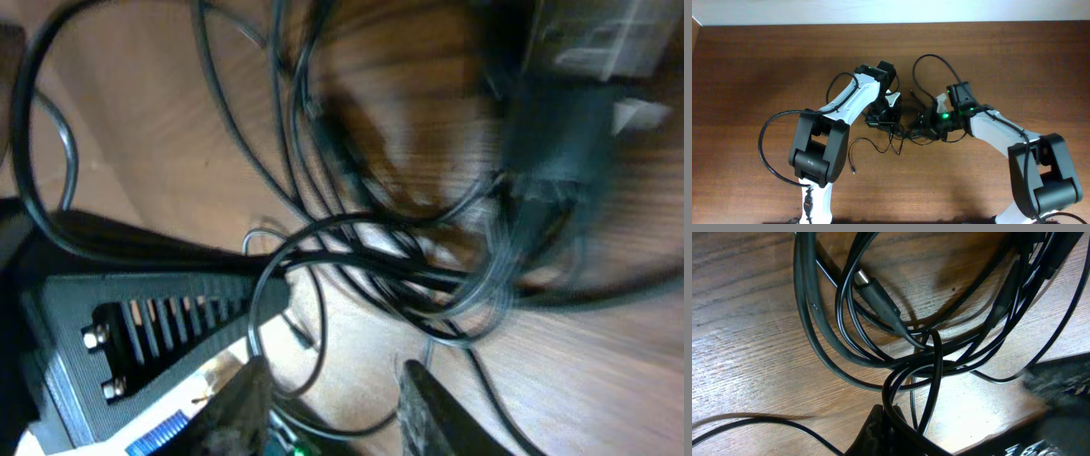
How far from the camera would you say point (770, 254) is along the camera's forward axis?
0.076 metres

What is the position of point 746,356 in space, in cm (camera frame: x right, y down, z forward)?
(-7.1, 0.6, 9.8)

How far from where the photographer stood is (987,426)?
27.9cm

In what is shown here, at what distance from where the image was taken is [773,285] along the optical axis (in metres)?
0.083

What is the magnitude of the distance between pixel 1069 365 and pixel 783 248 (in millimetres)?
135

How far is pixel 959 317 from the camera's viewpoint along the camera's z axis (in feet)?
0.426

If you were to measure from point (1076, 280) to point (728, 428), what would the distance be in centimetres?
25.6

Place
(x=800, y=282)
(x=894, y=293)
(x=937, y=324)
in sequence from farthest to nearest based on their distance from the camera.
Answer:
(x=937, y=324)
(x=894, y=293)
(x=800, y=282)

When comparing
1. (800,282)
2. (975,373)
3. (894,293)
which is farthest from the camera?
(975,373)

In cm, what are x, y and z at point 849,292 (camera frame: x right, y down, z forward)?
(-1.9, -2.3, 9.1)

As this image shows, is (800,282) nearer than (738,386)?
Yes

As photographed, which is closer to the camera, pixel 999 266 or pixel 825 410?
pixel 999 266

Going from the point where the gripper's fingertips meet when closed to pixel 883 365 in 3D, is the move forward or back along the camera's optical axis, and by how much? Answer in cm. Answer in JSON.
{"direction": "forward", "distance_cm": 2.3}

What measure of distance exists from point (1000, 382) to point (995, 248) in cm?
14.5

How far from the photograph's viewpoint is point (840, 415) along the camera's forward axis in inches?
6.03

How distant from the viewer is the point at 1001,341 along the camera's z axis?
15.1cm

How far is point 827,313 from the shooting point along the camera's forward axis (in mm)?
98

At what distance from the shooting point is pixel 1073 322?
182 mm

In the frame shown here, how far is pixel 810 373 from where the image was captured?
0.118 m

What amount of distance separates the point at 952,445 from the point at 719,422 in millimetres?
266

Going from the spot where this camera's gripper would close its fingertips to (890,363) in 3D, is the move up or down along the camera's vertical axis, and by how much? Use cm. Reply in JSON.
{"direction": "up", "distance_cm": 2.3}

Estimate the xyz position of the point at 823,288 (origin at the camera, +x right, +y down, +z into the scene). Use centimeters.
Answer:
(-3.1, -2.5, 9.1)

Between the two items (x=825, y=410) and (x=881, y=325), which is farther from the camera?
(x=825, y=410)

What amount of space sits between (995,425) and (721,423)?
31.0 centimetres

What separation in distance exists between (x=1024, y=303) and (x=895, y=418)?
0.107 m

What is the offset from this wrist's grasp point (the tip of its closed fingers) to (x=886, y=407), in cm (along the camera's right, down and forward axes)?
(-0.1, -0.7, -0.9)

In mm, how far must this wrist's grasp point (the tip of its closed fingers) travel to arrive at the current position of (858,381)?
38
